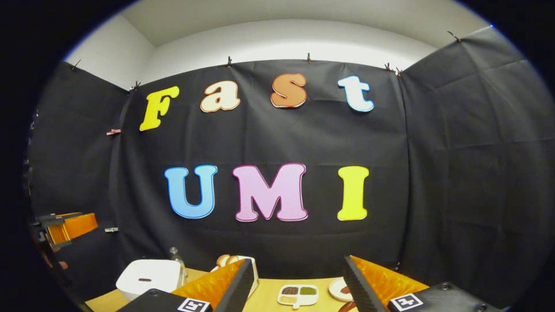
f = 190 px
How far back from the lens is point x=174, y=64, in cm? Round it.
107
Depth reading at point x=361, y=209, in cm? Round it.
81
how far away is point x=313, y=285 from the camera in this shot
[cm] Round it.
57
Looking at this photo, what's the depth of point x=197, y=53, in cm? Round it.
113
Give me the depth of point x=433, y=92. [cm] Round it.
69
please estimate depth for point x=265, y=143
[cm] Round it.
90
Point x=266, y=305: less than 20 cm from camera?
No.
